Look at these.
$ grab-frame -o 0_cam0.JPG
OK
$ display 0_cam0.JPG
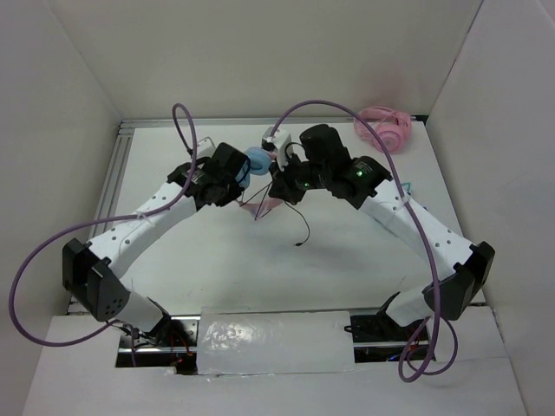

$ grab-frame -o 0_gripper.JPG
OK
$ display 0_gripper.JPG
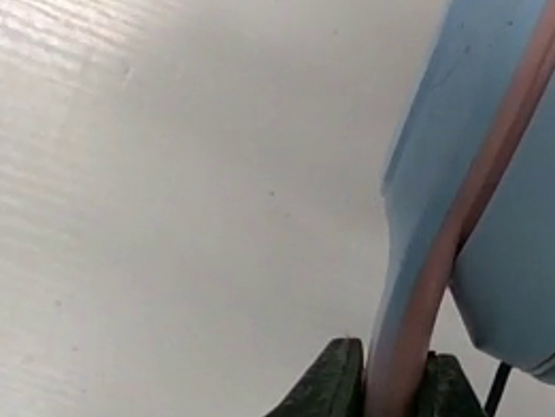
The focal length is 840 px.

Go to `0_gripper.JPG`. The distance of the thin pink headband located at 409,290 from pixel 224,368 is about 23.0 centimeters.
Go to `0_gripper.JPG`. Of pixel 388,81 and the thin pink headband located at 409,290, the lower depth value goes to the thin pink headband located at 409,290.
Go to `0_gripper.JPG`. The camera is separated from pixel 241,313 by 33.4 centimeters.
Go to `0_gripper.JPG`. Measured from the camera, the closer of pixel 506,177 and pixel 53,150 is pixel 506,177.
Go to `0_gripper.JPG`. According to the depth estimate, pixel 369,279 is 33.9 centimeters from the camera.
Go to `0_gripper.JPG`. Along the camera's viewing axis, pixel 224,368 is 33.7 centimeters out.
